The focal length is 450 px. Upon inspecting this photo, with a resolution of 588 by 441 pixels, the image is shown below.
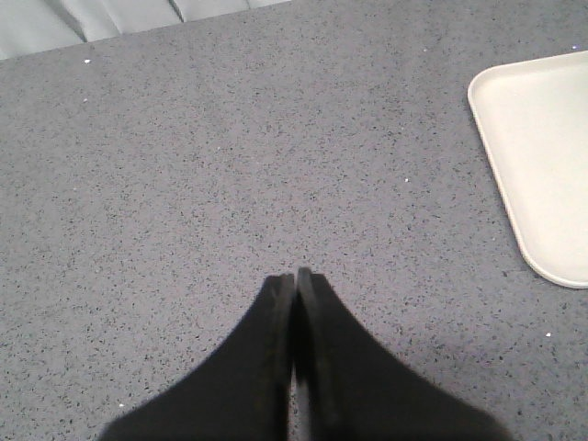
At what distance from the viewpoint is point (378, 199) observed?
38.7cm

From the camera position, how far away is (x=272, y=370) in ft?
0.244

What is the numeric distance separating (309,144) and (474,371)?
0.790 feet

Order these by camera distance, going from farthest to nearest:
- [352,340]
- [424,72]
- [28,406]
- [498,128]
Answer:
[424,72]
[498,128]
[28,406]
[352,340]

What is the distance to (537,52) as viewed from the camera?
0.442 m

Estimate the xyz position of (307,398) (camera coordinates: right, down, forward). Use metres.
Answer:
(0.003, 0.040, 0.091)

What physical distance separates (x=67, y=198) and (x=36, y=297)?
0.106 meters

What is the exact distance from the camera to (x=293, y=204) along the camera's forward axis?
1.319 ft

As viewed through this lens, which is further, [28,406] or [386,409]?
[28,406]

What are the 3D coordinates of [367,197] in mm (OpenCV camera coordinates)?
(63, -3, 390)

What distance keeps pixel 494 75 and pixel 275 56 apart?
9.30 inches

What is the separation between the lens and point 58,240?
43.4 centimetres

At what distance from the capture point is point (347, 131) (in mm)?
436

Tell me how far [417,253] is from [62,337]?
29.8 cm

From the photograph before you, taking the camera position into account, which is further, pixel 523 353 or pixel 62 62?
pixel 62 62

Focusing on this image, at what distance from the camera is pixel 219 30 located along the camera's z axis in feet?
1.874

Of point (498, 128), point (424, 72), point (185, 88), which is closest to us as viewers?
point (498, 128)

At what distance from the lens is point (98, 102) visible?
1.773 feet

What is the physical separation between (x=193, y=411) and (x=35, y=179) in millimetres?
503

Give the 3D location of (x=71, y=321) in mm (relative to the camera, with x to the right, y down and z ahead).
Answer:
(-188, 102, 382)

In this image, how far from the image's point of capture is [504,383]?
0.955 feet

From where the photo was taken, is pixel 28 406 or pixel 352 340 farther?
pixel 28 406

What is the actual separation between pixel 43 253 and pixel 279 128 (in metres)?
0.255
